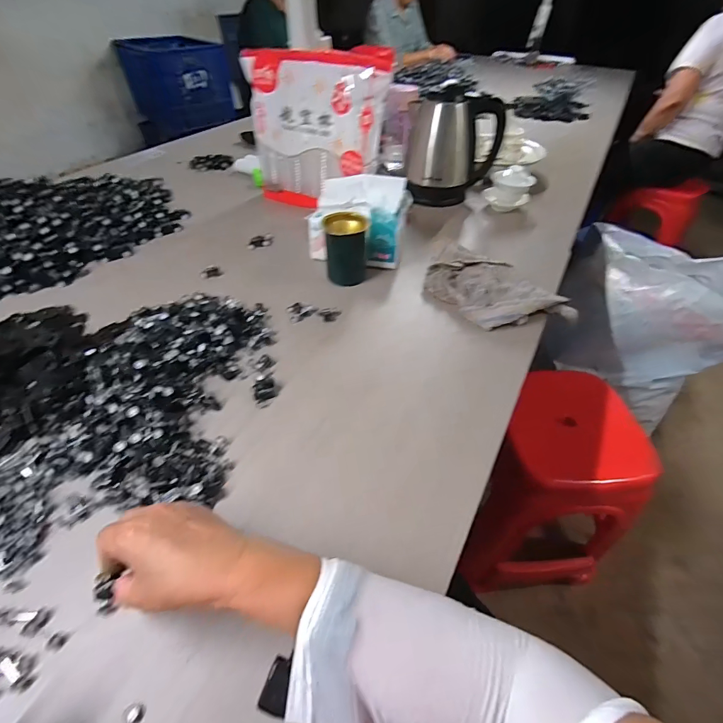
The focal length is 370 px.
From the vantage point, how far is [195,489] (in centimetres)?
36.5

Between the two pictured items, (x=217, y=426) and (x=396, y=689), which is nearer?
(x=396, y=689)

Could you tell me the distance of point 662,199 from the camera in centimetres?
175.7

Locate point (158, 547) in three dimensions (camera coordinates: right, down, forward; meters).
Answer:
(-0.147, 0.135, 0.270)

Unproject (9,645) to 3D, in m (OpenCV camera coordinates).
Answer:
(-0.281, 0.227, 0.298)

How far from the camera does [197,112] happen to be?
2.34 metres

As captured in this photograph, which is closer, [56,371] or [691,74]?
[56,371]

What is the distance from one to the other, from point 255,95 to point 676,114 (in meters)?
1.73

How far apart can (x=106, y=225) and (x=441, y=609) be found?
32.70 inches

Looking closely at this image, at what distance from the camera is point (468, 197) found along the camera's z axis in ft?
2.94

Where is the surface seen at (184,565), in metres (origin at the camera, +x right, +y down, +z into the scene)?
(-0.126, 0.146, 0.267)

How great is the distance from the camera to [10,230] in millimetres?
640

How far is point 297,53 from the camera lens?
69.0cm

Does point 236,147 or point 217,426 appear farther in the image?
point 236,147

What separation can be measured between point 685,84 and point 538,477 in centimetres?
174.2

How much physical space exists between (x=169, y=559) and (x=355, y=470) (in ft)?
0.63

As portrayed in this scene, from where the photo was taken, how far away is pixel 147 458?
0.39m

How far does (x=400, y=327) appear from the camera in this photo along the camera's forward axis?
57.9 centimetres

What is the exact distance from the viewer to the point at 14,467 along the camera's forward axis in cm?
39.1

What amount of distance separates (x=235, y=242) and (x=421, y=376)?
1.690 ft

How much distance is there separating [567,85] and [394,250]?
1.72 meters

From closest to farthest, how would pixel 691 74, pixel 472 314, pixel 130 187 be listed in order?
pixel 472 314 < pixel 130 187 < pixel 691 74

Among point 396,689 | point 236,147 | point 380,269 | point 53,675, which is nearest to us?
point 396,689
